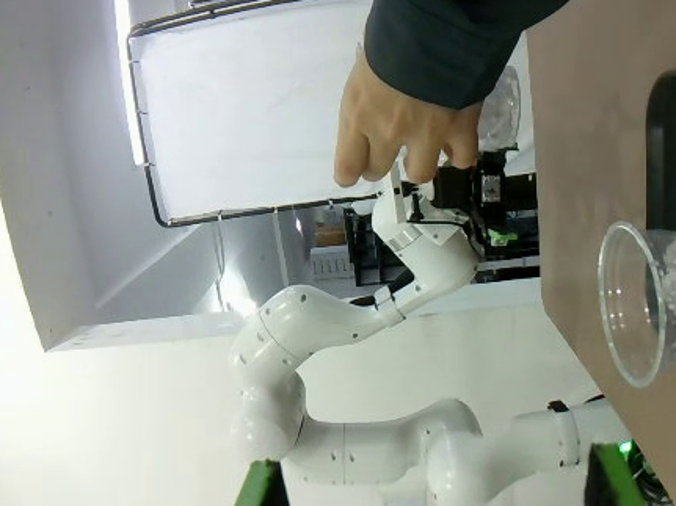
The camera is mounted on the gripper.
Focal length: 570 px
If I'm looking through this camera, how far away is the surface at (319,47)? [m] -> 2.299 m.
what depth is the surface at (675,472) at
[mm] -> 485 mm.
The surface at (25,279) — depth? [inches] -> 82.8 in.
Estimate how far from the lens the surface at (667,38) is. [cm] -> 42.6 cm.
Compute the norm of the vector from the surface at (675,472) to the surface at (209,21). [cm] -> 240.8 cm.
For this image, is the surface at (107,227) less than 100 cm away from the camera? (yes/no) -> No.
